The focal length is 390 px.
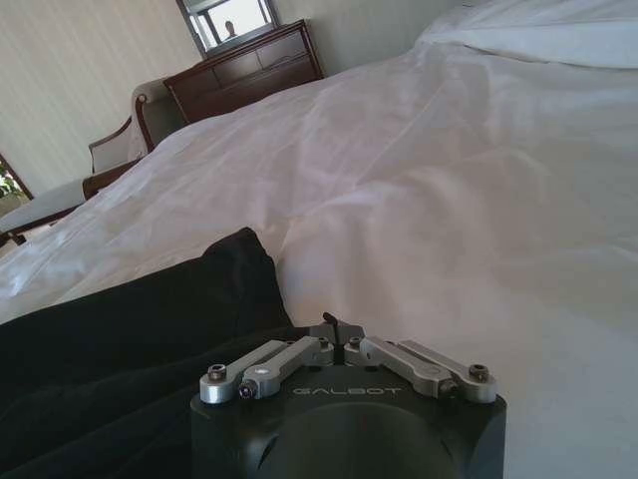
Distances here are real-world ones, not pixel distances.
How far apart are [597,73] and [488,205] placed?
32.0 centimetres

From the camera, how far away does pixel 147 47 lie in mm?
3297

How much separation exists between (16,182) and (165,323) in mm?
4749

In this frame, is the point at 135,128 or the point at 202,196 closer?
the point at 202,196

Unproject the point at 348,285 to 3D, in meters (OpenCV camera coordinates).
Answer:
(0.025, 0.031, 0.287)

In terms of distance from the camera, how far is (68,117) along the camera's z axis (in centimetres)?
362.1

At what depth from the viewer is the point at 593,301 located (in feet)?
0.63

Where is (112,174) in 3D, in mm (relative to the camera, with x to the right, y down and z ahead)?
(-920, -316, 1767)

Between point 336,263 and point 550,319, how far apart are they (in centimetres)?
16.0

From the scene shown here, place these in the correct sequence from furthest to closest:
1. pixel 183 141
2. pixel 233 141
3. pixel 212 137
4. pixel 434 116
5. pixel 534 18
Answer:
pixel 183 141
pixel 212 137
pixel 233 141
pixel 534 18
pixel 434 116

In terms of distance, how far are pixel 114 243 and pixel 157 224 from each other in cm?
6.7

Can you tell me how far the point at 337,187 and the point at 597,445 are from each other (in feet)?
1.23

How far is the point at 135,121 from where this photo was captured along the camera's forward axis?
2.87m

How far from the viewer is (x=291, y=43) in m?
2.79

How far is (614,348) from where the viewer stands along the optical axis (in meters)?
0.17

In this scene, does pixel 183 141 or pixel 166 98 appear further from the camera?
pixel 166 98

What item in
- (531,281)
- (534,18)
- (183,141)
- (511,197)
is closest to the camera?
(531,281)

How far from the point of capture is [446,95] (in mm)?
615

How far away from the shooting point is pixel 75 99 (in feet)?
11.62

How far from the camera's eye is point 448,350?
0.20m

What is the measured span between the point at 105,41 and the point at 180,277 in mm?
3820

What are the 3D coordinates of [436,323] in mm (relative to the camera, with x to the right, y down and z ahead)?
(69, 46, 222)

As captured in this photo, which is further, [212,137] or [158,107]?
[158,107]
